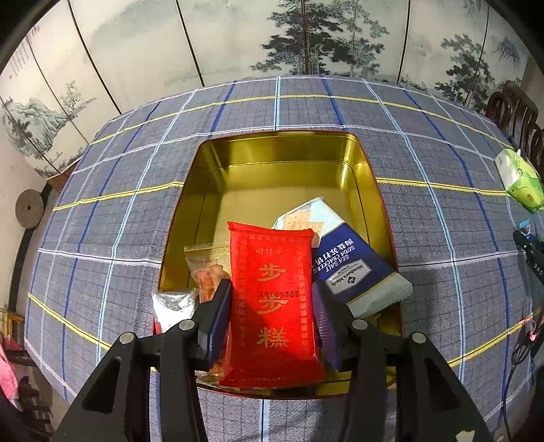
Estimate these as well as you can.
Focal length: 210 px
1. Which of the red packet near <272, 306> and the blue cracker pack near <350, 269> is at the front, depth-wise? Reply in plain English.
Looking at the red packet near <272, 306> and the blue cracker pack near <350, 269>, the camera sits closer to the red packet.
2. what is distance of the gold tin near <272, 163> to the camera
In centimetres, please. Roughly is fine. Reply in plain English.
The gold tin near <272, 163> lies at roughly 25 cm from the camera.
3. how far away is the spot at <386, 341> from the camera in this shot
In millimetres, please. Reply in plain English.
The distance between the lens and the spot at <386, 341> is 68 mm.
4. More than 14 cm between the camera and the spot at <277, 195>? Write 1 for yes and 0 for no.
1
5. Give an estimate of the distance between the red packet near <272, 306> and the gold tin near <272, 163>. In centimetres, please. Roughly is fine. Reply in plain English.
The vector from the red packet near <272, 306> to the gold tin near <272, 163> has a length of 19 cm.
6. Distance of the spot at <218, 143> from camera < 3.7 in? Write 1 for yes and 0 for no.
0
